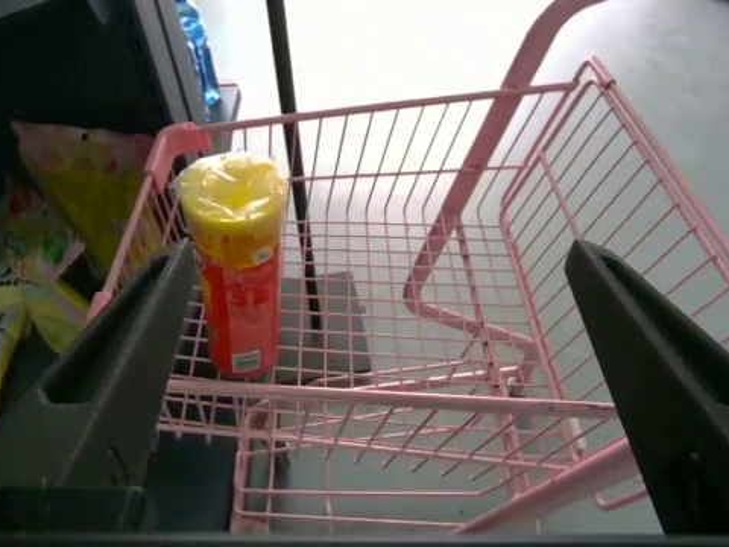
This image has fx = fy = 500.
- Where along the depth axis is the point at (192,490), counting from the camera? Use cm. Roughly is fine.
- 84 cm
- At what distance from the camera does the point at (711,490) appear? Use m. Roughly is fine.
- 0.07 m
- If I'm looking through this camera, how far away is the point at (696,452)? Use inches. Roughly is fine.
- 3 in
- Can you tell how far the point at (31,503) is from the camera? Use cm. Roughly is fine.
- 6 cm
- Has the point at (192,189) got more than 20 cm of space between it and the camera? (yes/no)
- Yes
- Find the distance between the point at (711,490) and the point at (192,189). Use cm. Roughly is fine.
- 30 cm
